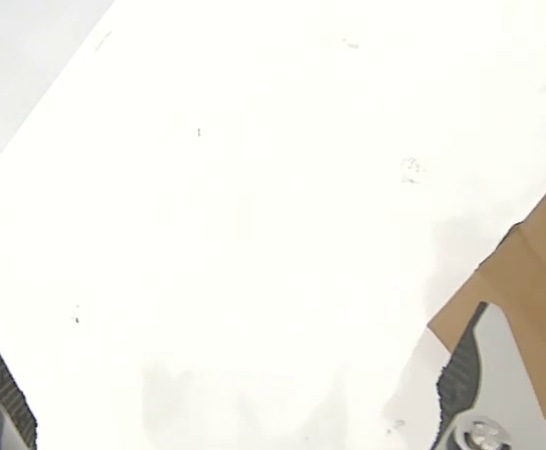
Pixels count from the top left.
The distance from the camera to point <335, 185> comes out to 37.2 centimetres.
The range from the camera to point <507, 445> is 8.6 centimetres.
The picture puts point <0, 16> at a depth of 153.0 centimetres.
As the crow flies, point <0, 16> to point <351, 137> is 159.4 centimetres.
